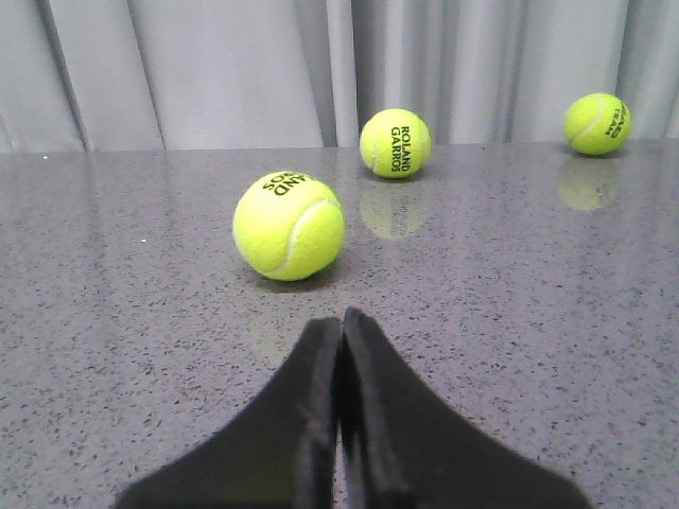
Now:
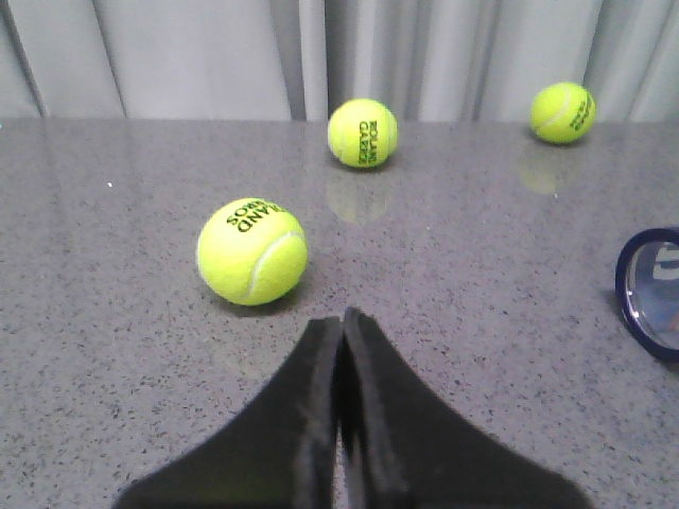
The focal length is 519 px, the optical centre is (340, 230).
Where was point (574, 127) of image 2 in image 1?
[610, 135]
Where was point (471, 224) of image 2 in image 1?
[512, 216]
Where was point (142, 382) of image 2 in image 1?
[176, 345]
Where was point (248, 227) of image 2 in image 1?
[285, 191]
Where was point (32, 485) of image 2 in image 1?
[57, 432]
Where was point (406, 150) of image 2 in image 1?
[439, 164]
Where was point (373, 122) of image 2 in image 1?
[406, 127]
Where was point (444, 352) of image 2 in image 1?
[494, 318]
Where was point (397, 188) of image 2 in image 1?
[432, 192]
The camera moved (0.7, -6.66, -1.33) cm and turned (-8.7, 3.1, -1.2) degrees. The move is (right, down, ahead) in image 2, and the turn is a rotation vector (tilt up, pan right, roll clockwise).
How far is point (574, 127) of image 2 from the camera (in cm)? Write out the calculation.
Same point in image 1: (610, 135)
Lens distortion: small
Corrected for the turn = (610, 135) rotated by (8.7, -3.1, 1.2) degrees = (588, 60)
Parallax in y = 60 - 127 = -67 px
Pixels from centre = 60 - 230 = -170 px
Depth = (focal length × move down - pixels from centre × move ahead) / parallax = (519 × (-6.66) - (-170) × (-1.33)) / (-67) = (-3456.54 - 226.1) / (-67) = -3682.64 / (-67) = 55.0 cm
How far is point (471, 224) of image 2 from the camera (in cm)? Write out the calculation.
Same point in image 1: (512, 216)
Lens distortion: small
Corrected for the turn = (512, 216) rotated by (8.7, -3.1, 1.2) degrees = (485, 140)
Parallax in y = 140 - 224 = -84 px
Pixels from centre = 140 - 230 = -90 px
Depth = (focal length × move down - pixels from centre × move ahead) / parallax = (519 × (-6.66) - (-90) × (-1.33)) / (-84) = (-3456.54 - 119.7) / (-84) = -3576.24 / (-84) = 42.6 cm
